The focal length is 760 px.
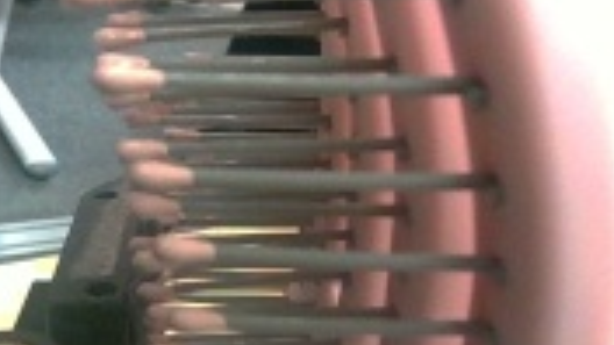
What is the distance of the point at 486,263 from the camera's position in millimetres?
61

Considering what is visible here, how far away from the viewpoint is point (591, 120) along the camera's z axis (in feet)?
0.184

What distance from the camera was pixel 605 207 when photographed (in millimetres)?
58

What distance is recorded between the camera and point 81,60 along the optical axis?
77.47 inches

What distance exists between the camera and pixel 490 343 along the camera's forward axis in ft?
0.206

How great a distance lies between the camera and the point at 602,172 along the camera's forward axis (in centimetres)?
5.7

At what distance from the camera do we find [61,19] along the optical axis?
6.957 ft

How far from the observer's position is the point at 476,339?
0.207ft

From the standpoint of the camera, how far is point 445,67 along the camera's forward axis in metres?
0.059
